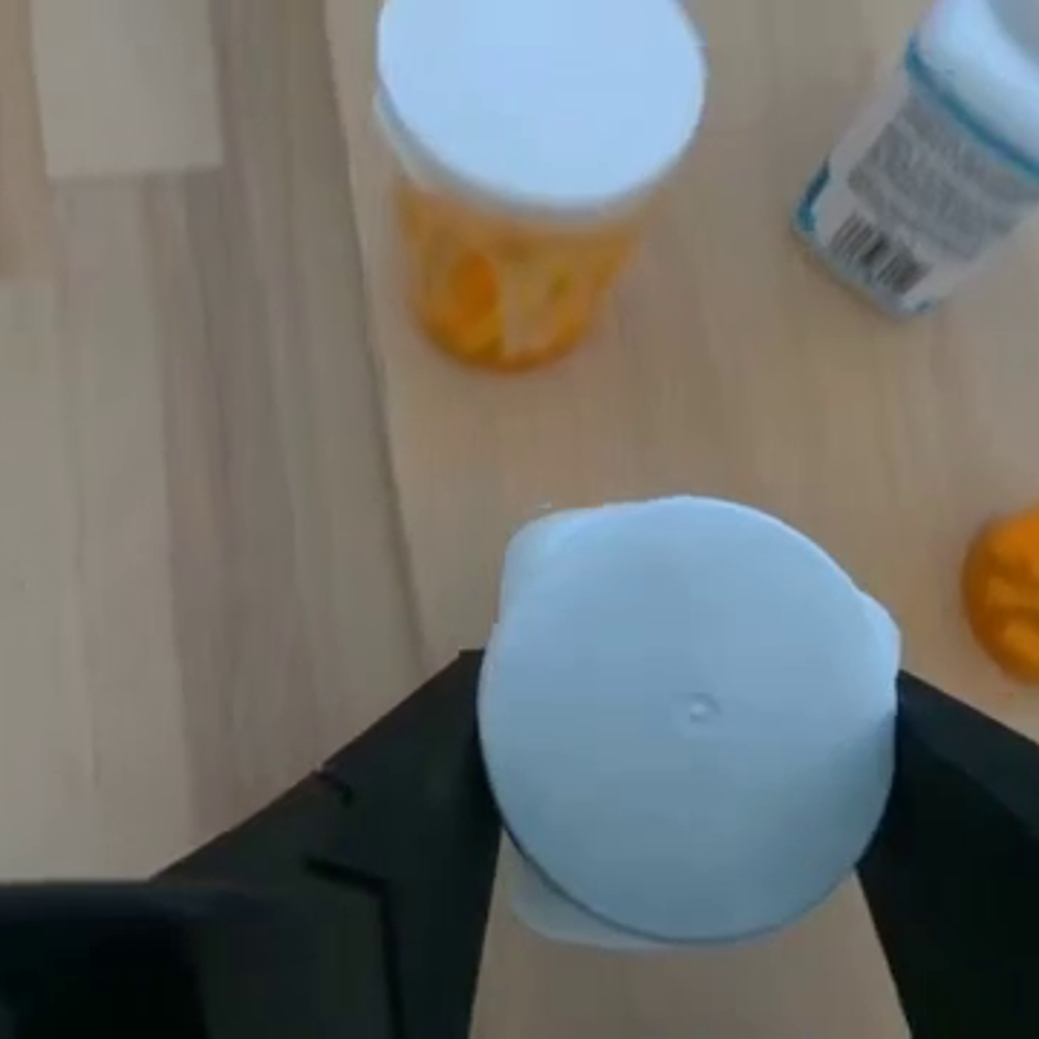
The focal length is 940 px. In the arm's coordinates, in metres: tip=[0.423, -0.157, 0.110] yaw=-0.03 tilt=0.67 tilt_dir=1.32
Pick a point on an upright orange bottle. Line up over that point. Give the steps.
Upright orange bottle: at (526, 174)
Spot straight below the gripper: (682, 680)
Error right in the picture: about -0.020 m
Error up in the picture: about 0.065 m
Picture right, in the arm's axes = (cos(yaw), sin(yaw)) = (cos(-0.03), sin(-0.03)) = (1.000, -0.030)
Picture up, in the arm's axes = (-sin(yaw), cos(yaw)) = (0.030, 1.000)
Move = error right * picture right + error up * picture up = -0.020 * (1.000, -0.030) + 0.065 * (0.030, 1.000) = (-0.018, 0.066) m
New position = tip + move = (0.423, -0.157) + (-0.018, 0.066) = (0.405, -0.091) m
Distance to move = sqrt((-0.018)^2 + 0.066^2) = 0.068 m
Already lined up (within 0.02 m)? 0.068 >= 0.02, so no
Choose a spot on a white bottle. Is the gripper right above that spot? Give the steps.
White bottle: at (682, 757)
Spot straight below the gripper: (682, 680)
Error right in the picture: about -0.007 m
Error up in the picture: about -0.009 m
Picture right, in the arm's axes = (cos(yaw), sin(yaw)) = (cos(-0.03), sin(-0.03)) = (1.000, -0.030)
Picture up, in the arm's axes = (-sin(yaw), cos(yaw)) = (0.030, 1.000)
Move = error right * picture right + error up * picture up = -0.007 * (1.000, -0.030) + (-0.009) * (0.030, 1.000) = (-0.007, -0.009) m
New position = tip + move = (0.423, -0.157) + (-0.007, -0.009) = (0.416, -0.166) m
Distance to move = sqrt((-0.007)^2 + (-0.009)^2) = 0.011 m
Lined up (within 0.02 m)? 0.011 < 0.02, so yes
